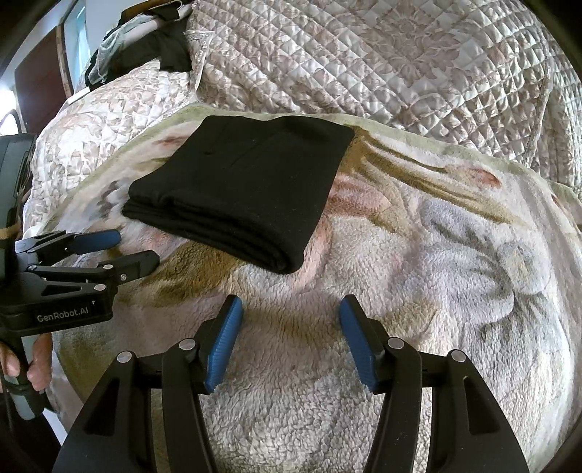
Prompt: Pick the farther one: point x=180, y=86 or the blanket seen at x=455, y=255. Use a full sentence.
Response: Of point x=180, y=86 and the blanket seen at x=455, y=255, the one sitting further away is point x=180, y=86.

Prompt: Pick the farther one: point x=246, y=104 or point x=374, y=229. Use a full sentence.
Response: Of point x=246, y=104 and point x=374, y=229, the one sitting further away is point x=246, y=104.

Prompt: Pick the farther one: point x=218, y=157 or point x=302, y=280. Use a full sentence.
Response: Of point x=218, y=157 and point x=302, y=280, the one sitting further away is point x=218, y=157.

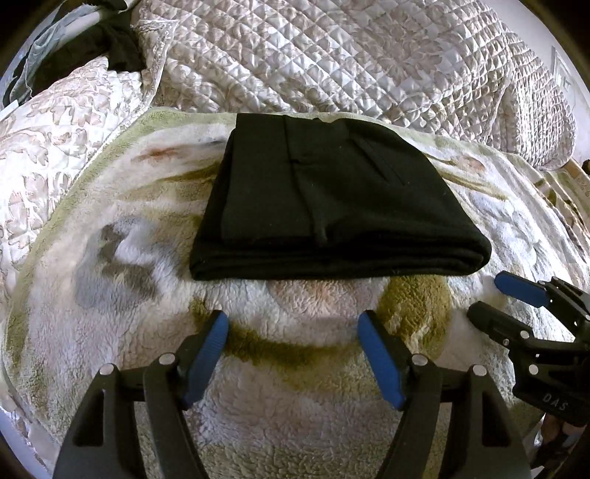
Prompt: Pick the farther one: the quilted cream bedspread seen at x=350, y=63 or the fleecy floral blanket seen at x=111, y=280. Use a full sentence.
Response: Of the quilted cream bedspread seen at x=350, y=63 and the fleecy floral blanket seen at x=111, y=280, the one sitting further away is the quilted cream bedspread.

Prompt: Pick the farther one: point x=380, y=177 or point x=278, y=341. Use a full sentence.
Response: Of point x=380, y=177 and point x=278, y=341, the one sitting further away is point x=380, y=177.

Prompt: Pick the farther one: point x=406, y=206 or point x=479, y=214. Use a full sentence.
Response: Of point x=406, y=206 and point x=479, y=214, the one sitting further away is point x=479, y=214.

